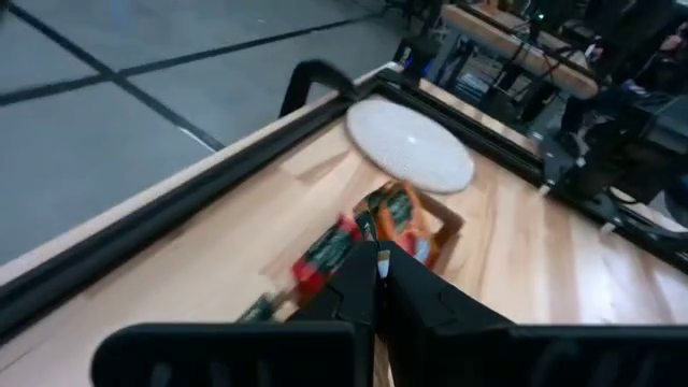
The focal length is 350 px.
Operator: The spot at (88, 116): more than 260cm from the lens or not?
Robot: no
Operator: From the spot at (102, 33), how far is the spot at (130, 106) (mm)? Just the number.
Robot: 773
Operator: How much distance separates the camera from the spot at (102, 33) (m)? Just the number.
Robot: 2.037
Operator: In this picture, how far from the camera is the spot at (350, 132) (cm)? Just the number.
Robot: 45.9
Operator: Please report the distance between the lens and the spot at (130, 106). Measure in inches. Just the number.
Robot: 65.1
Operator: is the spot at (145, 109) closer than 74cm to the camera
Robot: no
